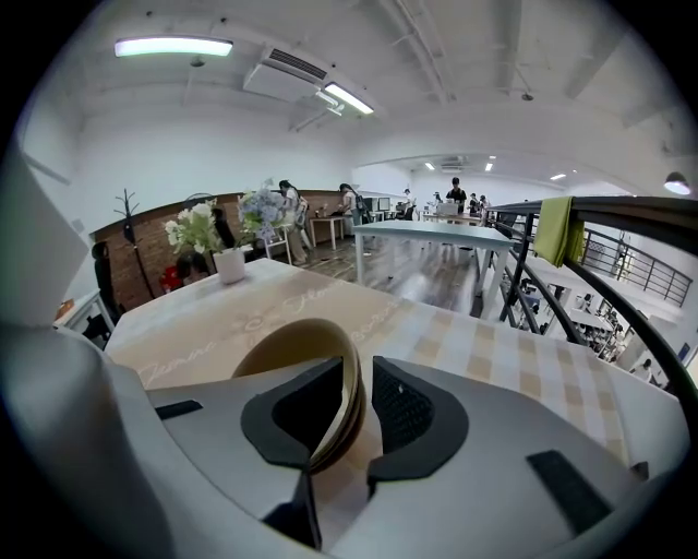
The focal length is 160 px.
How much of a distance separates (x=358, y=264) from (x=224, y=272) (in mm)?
1204

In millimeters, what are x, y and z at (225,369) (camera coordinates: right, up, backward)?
(-172, -117, -165)

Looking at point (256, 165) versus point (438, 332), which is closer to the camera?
point (438, 332)

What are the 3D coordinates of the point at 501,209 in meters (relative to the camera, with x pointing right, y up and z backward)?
(1.759, 0.867, -1.547)

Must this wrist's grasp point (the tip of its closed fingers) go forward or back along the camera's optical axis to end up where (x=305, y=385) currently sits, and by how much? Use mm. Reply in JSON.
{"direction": "back", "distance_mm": 38}

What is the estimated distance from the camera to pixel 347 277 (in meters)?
2.258

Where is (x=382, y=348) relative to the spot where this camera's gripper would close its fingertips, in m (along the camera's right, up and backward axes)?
(0.039, -0.036, -0.095)

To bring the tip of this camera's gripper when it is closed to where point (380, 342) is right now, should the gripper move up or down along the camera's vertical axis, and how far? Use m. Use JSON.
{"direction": "down", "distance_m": 0.031}

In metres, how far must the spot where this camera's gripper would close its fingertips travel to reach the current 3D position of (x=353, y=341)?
0.115

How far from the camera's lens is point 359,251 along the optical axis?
1463 mm

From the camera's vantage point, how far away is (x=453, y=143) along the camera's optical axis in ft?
8.186

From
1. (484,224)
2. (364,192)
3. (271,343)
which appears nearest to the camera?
(271,343)

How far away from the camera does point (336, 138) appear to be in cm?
338.6

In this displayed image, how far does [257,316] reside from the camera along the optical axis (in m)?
0.274

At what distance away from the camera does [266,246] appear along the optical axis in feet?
7.121

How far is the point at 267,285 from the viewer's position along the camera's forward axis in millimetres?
394

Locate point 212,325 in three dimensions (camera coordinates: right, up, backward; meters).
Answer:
(-0.270, -0.086, -0.242)

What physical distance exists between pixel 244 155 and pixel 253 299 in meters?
3.329

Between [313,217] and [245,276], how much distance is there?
3638 mm

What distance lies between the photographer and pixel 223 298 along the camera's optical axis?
334mm

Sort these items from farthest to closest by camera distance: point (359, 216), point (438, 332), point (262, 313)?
point (359, 216) > point (262, 313) > point (438, 332)

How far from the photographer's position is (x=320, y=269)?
262.8 centimetres

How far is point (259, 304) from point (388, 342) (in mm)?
268

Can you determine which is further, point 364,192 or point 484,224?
point 364,192

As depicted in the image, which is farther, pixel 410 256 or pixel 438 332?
pixel 410 256

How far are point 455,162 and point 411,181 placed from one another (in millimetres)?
1503

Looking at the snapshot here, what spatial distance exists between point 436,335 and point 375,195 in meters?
5.308
